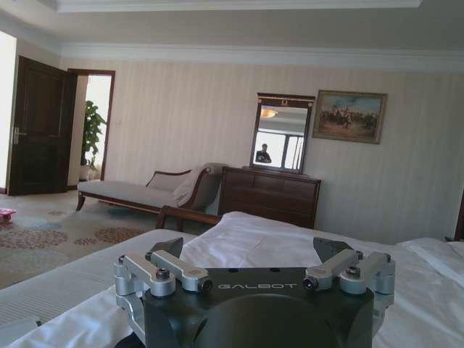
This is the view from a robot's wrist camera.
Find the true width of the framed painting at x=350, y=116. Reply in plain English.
The framed painting at x=350, y=116: about 0.78m.

